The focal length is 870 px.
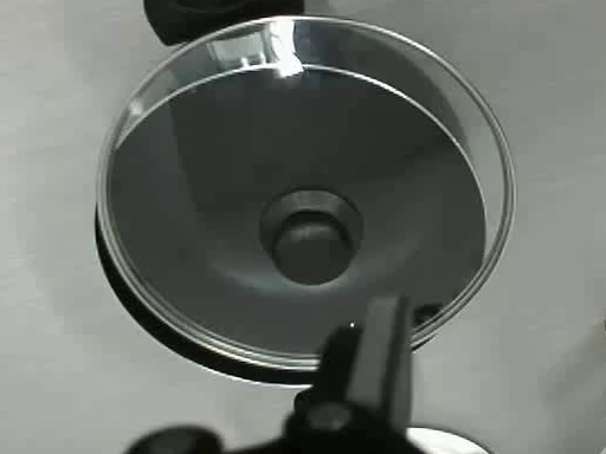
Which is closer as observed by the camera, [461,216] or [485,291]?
[461,216]

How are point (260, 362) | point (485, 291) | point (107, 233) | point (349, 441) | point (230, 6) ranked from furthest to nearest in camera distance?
point (485, 291) → point (260, 362) → point (107, 233) → point (230, 6) → point (349, 441)

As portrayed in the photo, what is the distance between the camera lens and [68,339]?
0.756 meters

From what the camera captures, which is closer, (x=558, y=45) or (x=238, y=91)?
(x=238, y=91)

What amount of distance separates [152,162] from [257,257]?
82mm

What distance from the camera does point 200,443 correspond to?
0.112 meters

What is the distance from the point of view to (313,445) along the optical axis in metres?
0.112

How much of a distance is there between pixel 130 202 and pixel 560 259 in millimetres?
344

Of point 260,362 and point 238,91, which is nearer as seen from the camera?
point 238,91

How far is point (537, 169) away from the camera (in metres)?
0.646

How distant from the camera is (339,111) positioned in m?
0.497

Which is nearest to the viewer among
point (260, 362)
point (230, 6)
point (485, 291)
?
point (230, 6)

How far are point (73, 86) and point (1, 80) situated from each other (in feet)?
0.146

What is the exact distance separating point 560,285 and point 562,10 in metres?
0.242

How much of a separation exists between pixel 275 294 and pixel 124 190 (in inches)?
4.29

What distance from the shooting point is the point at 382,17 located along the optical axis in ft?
1.929

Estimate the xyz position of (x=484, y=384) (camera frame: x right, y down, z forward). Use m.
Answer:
(0.163, 0.144, 0.771)

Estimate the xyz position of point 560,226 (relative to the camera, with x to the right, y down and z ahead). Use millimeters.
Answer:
(205, -1, 674)

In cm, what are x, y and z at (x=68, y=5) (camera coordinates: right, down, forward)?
(-14.5, -14.1, 59.8)

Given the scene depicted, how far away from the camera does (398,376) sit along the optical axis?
0.132 metres

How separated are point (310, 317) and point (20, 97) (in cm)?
24.7

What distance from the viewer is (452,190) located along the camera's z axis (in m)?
0.514

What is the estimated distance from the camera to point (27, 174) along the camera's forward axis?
0.670 meters
